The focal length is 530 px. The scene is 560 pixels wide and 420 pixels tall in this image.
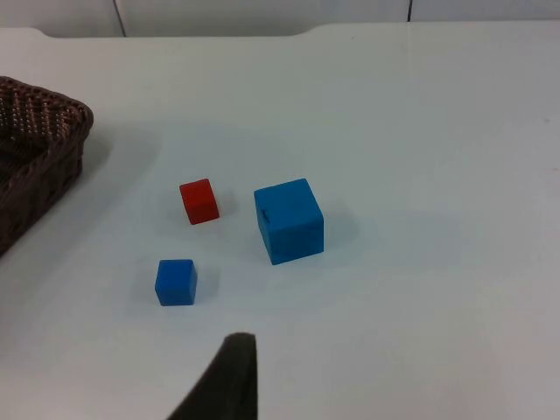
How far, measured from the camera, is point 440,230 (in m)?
0.486

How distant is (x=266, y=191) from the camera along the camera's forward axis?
1.526 feet

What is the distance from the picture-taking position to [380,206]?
51.0 centimetres

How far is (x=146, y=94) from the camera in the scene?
651 millimetres

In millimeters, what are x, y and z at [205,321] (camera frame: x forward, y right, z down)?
(441, -61, 80)

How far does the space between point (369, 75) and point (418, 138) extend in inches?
4.91

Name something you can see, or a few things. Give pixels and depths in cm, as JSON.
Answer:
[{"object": "largest blue block", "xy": [289, 221], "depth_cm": 44.0}]

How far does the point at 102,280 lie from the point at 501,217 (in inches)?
14.35

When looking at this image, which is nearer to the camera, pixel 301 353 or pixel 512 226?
pixel 301 353

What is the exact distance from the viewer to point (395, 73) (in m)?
0.646

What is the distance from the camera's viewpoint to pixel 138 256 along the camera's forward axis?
0.491m

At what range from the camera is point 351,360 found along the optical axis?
1.344ft

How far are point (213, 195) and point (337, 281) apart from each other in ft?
0.462

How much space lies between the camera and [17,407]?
15.93 inches

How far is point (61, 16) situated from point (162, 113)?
0.266 metres

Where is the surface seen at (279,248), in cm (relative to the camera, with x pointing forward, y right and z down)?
(45.8, 0.0, 2.0)

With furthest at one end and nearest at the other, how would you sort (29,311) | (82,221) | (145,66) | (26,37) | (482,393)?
(26,37)
(145,66)
(82,221)
(29,311)
(482,393)

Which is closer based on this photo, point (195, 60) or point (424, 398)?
point (424, 398)
